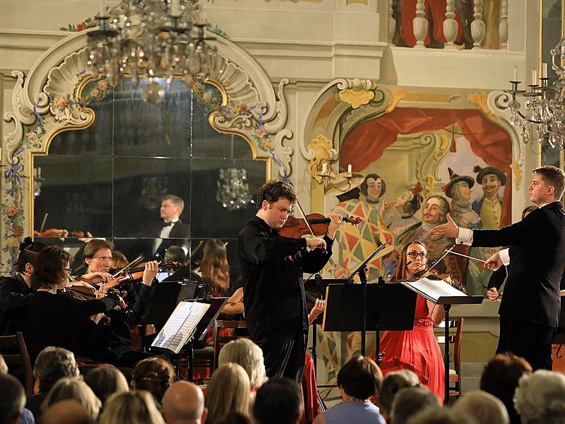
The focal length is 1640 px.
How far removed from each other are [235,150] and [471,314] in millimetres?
3052

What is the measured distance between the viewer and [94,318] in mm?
12189

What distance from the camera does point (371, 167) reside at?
17348mm

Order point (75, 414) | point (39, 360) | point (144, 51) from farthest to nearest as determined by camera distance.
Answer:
1. point (144, 51)
2. point (39, 360)
3. point (75, 414)

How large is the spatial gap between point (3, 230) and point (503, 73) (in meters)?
5.68

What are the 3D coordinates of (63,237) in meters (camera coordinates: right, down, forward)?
(-2.18, 0.25, 16.32)

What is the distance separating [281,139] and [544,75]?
3.84 m

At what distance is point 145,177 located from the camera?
16.8 metres

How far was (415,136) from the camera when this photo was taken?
17562mm

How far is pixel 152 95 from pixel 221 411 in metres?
3.50

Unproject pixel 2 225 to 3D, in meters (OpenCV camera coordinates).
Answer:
(-2.76, 0.13, 16.19)

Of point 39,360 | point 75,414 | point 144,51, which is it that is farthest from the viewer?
point 144,51

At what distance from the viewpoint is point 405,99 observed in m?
17.6

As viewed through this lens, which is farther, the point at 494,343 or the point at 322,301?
the point at 494,343

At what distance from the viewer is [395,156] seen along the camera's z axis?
57.3 ft

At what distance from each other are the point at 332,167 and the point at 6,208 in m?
3.39

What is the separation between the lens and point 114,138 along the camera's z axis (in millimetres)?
16693

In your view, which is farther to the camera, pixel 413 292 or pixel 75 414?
pixel 413 292

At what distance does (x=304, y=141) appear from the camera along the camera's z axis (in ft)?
56.1

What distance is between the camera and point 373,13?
17317mm

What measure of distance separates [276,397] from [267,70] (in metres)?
11.6

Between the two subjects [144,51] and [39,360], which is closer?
[39,360]

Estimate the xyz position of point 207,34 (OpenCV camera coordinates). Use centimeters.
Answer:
(-79, -185, 1715)
